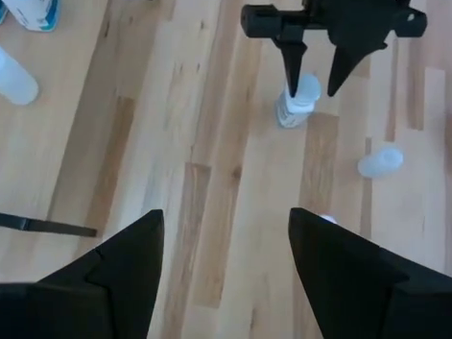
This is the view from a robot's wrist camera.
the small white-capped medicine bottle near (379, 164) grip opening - 3.5 cm.
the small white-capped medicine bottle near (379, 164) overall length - 6.3 cm.
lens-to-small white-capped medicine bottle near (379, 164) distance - 40.9 cm.
